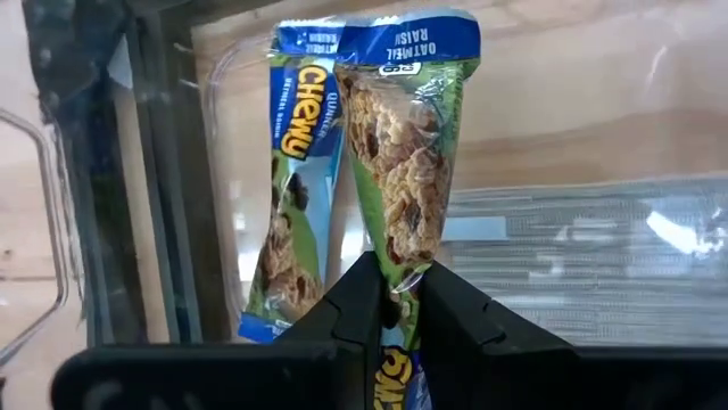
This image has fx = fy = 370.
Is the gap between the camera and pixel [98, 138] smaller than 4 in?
no

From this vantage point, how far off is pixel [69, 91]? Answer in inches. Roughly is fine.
7

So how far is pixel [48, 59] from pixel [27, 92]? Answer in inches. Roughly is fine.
1

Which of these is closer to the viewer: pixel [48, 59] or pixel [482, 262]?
pixel [482, 262]

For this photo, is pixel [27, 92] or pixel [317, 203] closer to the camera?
pixel [317, 203]

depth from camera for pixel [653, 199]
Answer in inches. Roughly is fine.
5

